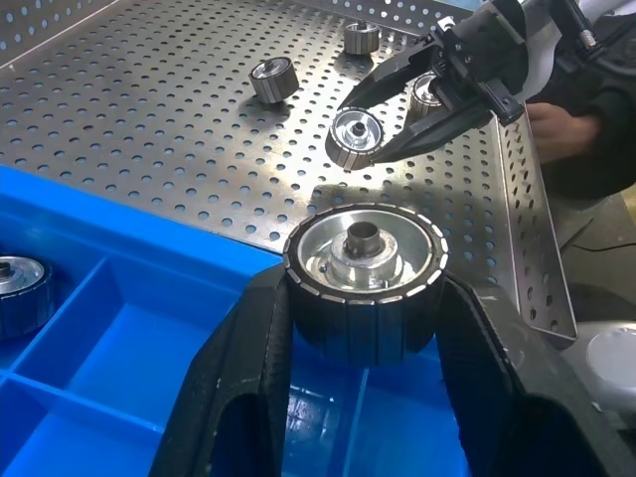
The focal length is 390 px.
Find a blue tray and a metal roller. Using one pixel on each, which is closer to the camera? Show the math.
Blue tray: pixel (135, 275), depth: about 16.2 cm
Metal roller: pixel (365, 263), depth: about 8.2 cm
Comparison: 8.2 < 16.2
Closer to the camera: metal roller
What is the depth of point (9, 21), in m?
0.31
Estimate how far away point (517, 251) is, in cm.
26.0
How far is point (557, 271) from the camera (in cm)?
21.8
